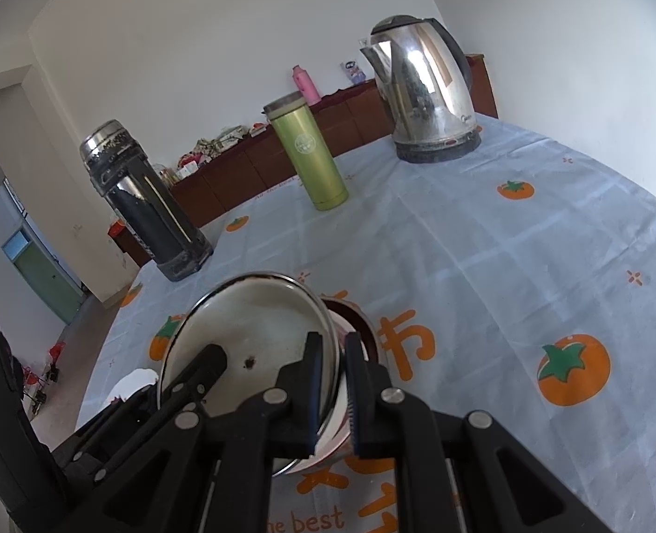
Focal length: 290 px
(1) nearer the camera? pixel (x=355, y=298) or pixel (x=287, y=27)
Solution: Pixel (x=355, y=298)
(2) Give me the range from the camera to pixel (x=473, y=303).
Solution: About 213 mm
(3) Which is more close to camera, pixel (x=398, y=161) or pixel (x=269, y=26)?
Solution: Pixel (x=398, y=161)
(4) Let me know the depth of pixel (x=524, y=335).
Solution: About 171 mm
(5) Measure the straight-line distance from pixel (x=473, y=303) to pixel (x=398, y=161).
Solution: About 338 mm
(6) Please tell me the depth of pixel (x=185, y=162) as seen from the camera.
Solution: About 2148 mm
